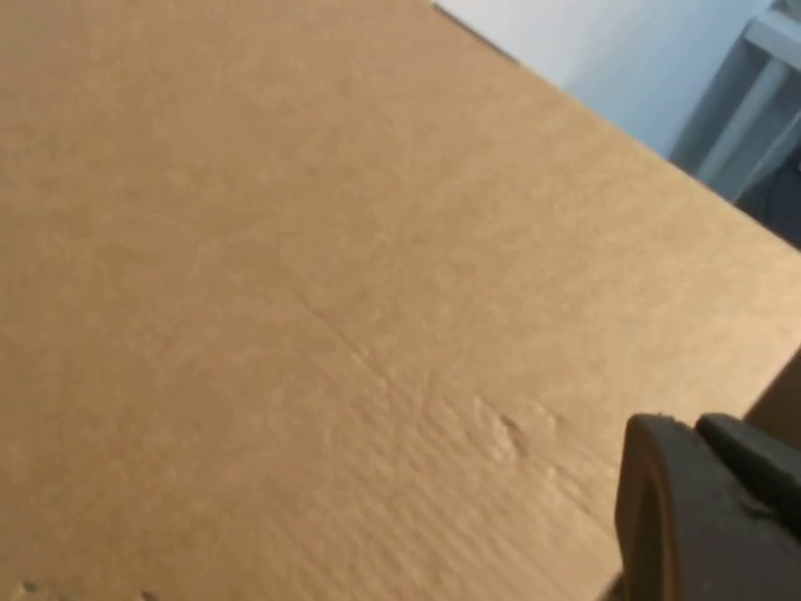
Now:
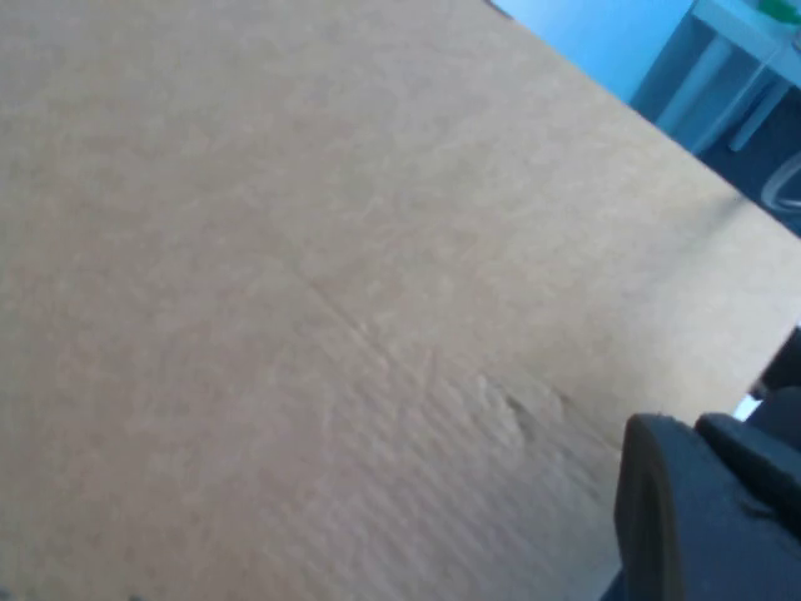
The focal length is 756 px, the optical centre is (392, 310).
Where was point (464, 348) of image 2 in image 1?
[462, 370]
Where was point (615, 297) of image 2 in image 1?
[612, 321]
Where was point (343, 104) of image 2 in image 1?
[353, 150]
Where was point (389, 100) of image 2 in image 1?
[397, 145]
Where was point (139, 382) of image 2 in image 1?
[157, 403]
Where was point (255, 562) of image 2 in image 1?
[257, 564]
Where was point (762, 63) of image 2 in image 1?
out of view
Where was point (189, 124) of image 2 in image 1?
[210, 173]
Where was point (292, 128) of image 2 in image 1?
[304, 173]
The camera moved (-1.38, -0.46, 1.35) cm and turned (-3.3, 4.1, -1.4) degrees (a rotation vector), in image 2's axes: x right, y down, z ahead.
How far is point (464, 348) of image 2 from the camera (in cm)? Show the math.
Same point in image 1: (462, 370)
Lens distortion: small
With the camera's turn undone = (462, 370) rotated by (3.3, -4.1, 1.4) degrees = (407, 327)
Disparity in x = 407 - 464 = -57 px
Pixels from centre = 407 - 392 = 15 px
Depth = (focal length * move right - pixels from centre * move ahead) / disparity = (756 * (-1.38) - 15 * 1.35) / (-57) = (-1043.28 - 20.25) / (-57) = -1063.53 / (-57) = 18.7 cm
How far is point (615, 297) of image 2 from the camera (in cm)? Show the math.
Same point in image 1: (612, 321)
Lens distortion: small
With the camera's turn undone = (612, 321) rotated by (3.3, -4.1, 1.4) degrees = (555, 282)
Disparity in x = 555 - 615 = -60 px
Pixels from centre = 555 - 392 = 163 px
Depth = (focal length * move right - pixels from centre * move ahead) / disparity = (756 * (-1.38) - 163 * 1.35) / (-60) = (-1043.28 - 220.05) / (-60) = -1263.33 / (-60) = 21.1 cm
